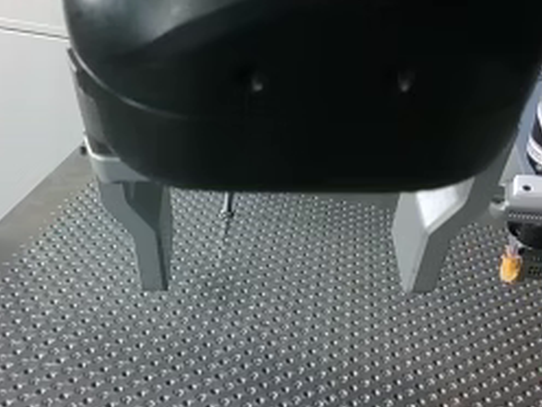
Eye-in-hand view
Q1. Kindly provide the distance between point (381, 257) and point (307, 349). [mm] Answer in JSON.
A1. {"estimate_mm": 218}

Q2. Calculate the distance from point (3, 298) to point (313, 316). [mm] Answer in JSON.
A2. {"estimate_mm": 312}

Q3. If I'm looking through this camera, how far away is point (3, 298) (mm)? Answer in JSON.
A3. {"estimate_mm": 639}

